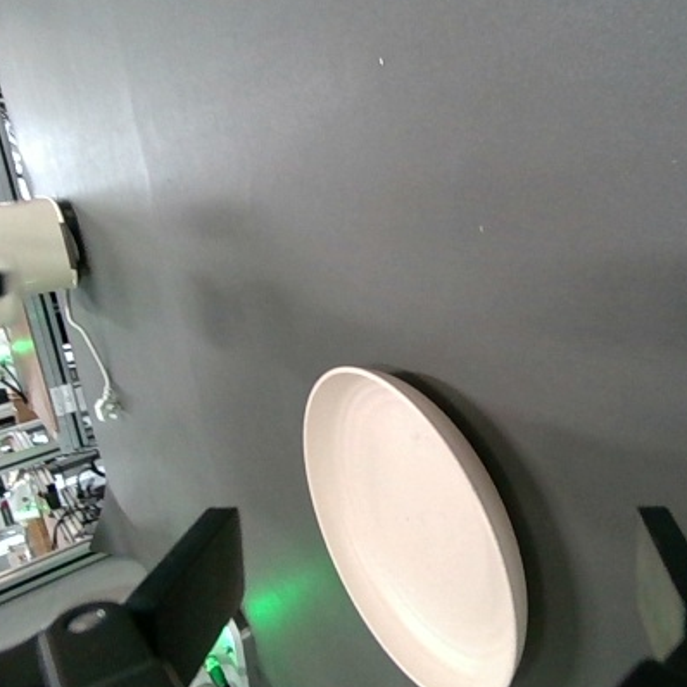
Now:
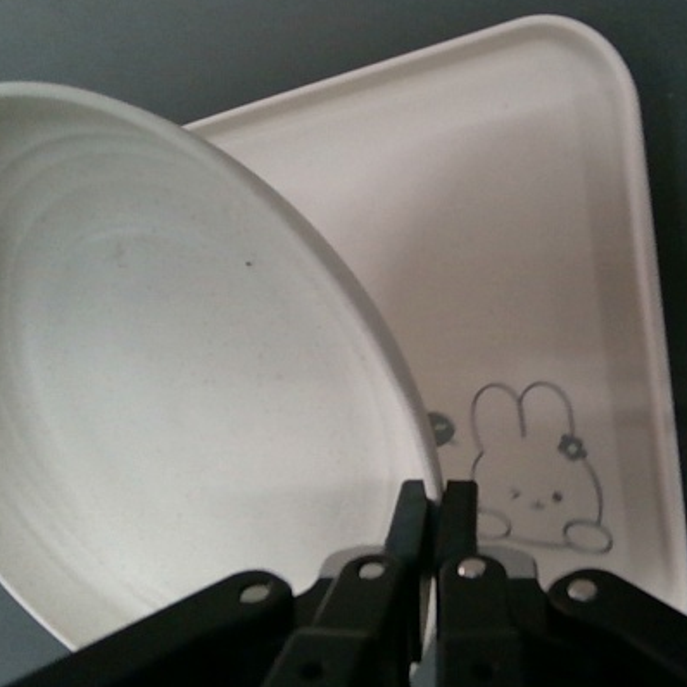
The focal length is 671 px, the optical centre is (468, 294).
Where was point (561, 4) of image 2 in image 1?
out of view
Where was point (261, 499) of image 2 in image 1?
out of view
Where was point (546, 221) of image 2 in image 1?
out of view
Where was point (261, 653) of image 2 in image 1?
on the gripper
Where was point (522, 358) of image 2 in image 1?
out of view
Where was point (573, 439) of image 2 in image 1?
out of view
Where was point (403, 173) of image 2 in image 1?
out of view
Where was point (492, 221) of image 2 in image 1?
out of view
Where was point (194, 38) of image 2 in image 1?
out of view
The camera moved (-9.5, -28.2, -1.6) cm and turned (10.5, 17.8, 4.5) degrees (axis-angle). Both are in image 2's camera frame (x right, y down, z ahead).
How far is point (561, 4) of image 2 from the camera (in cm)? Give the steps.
In image 1: out of view, so can't triangulate
Estimated depth ≈ 22.2 cm
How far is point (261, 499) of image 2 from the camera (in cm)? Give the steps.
In image 1: out of view, so can't triangulate
Estimated depth ≈ 19.1 cm
